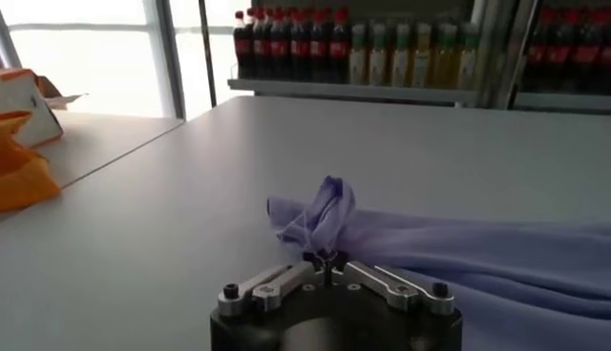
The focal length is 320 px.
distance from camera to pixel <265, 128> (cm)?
About 50.2 centimetres.
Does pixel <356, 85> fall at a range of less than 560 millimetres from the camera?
No.
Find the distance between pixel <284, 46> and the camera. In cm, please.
About 112.2 centimetres.
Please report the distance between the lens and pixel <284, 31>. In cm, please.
About 110.5 centimetres.
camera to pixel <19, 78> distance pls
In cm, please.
About 41.6 centimetres.
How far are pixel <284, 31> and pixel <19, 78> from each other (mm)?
About 848 millimetres.
